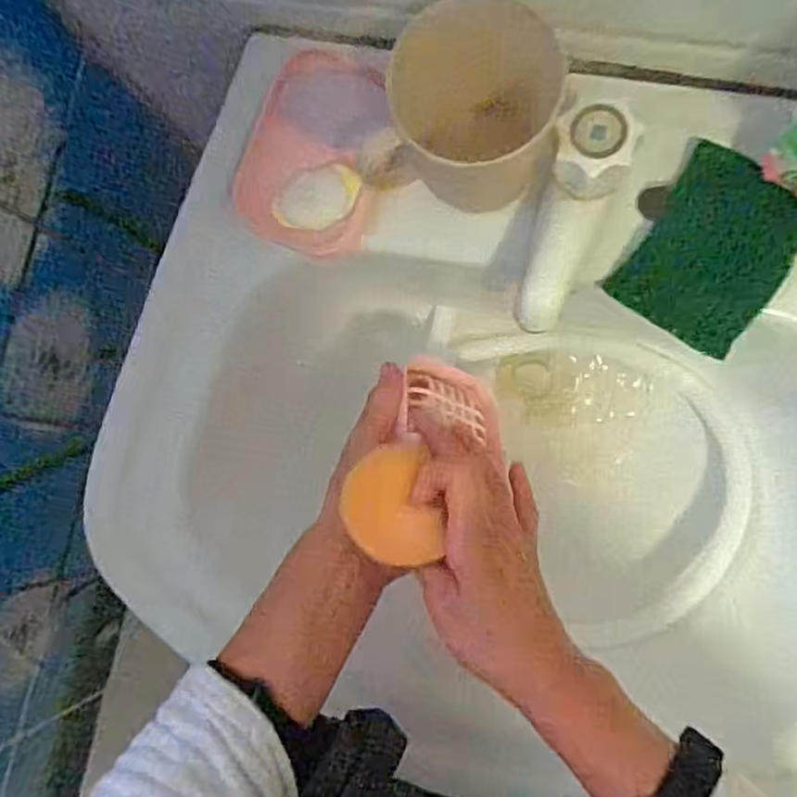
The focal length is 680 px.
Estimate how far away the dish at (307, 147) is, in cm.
45.1
